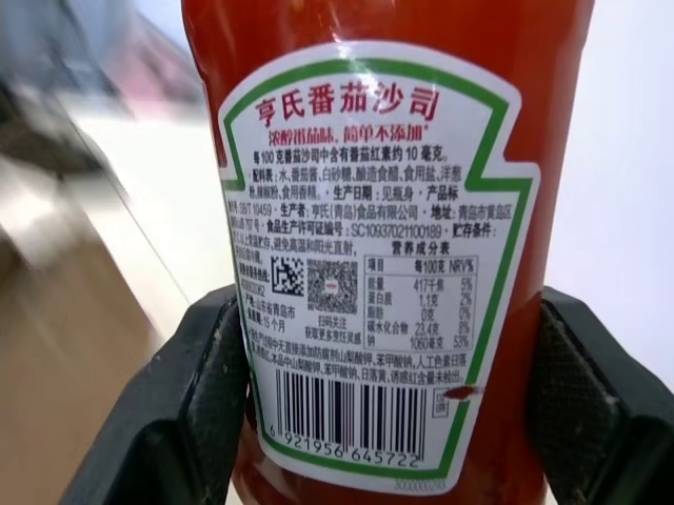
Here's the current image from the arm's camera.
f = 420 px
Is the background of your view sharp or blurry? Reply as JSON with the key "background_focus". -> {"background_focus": "blurry"}
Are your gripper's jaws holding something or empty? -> Holding a bottle.
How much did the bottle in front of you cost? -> I can't tell the bottle's price from this photo.
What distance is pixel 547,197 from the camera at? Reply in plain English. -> It's 6.2 centimetres away.
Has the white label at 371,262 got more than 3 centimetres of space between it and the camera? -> yes
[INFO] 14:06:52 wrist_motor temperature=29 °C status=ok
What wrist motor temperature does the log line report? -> The log line reports a wrist motor temperature of 29 °C.
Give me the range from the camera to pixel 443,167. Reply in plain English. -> Around 5.7 centimetres.
